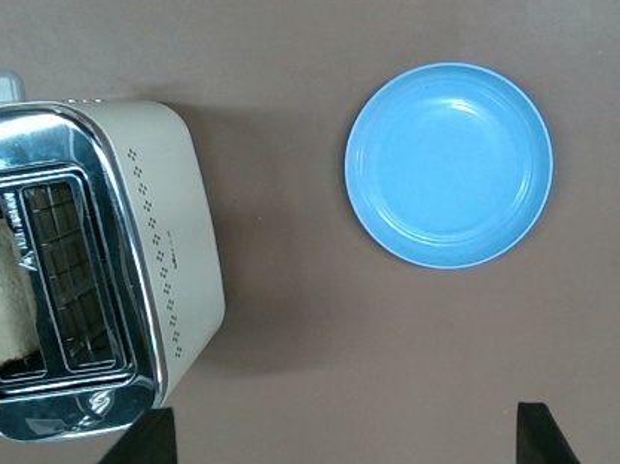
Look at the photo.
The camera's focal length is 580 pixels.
In the camera image, does the toaster fail to be on the gripper's left? -> No.
If I push the toaster from its right side, will it move toward the centre or away from the centre of the photo? -> Away from the centre.
